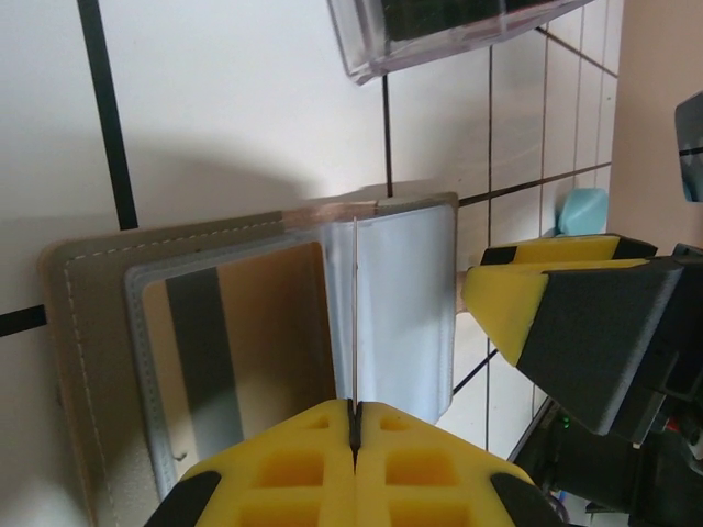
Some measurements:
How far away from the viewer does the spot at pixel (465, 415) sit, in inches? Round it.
I'd say 10in.

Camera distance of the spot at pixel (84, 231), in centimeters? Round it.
I'd say 9cm.

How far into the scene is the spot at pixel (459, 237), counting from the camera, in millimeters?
219mm from the camera.

